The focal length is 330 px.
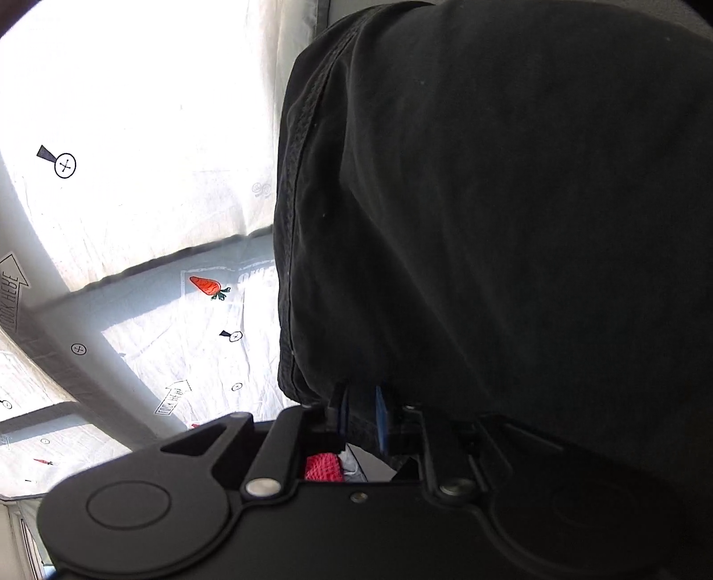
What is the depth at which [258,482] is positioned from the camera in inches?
2.28

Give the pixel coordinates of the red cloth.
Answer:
(323, 466)

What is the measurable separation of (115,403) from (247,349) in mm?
314

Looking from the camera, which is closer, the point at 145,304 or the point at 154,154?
the point at 154,154

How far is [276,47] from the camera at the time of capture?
24.7 centimetres

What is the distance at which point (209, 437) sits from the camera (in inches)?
3.06

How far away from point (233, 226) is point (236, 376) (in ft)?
1.225

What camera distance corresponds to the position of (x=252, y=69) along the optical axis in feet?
0.839

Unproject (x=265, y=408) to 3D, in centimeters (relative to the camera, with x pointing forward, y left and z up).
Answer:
(82.0, 25.8, -25.0)

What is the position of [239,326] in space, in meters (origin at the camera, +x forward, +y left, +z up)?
(0.540, 0.214, -0.023)

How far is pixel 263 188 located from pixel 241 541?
1.278 feet

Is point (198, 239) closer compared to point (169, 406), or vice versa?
point (198, 239)

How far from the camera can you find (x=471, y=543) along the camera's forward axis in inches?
1.64

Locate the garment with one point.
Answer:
(490, 201)

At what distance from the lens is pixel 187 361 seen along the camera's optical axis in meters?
0.537

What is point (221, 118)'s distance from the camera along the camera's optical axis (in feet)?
0.919

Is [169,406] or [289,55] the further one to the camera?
[169,406]

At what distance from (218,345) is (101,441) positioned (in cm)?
47.6

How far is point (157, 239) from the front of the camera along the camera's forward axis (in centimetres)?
34.2
